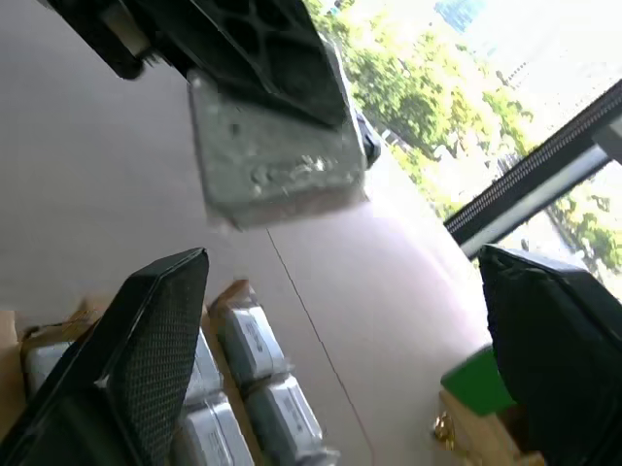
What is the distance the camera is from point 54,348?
0.536 ft

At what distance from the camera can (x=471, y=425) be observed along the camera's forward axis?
33.2 cm

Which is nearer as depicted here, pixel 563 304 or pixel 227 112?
pixel 563 304

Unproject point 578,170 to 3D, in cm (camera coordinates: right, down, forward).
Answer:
(58.4, -12.7, 81.9)

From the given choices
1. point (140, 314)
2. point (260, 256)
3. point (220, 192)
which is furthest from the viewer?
point (260, 256)

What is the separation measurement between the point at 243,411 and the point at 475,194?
0.772 m

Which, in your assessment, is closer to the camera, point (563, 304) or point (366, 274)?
point (563, 304)

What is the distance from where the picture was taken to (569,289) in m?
0.068

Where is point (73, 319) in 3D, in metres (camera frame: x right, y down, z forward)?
(-0.105, 0.041, 0.172)

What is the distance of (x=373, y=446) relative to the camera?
27.3 cm

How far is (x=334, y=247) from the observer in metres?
0.424

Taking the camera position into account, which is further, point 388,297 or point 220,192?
point 388,297

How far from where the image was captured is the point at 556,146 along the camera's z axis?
0.832 meters

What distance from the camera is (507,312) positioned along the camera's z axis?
0.086 meters

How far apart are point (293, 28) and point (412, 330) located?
357 mm

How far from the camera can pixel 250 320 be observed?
0.228 m

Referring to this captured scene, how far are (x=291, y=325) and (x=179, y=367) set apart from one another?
23.3 centimetres

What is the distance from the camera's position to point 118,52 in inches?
4.16

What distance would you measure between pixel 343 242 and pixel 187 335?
0.364 meters

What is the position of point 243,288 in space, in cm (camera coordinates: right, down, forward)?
(-3.8, 3.6, 23.5)

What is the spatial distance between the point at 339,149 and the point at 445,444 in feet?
1.000

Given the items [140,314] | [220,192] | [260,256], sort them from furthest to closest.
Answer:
1. [260,256]
2. [220,192]
3. [140,314]
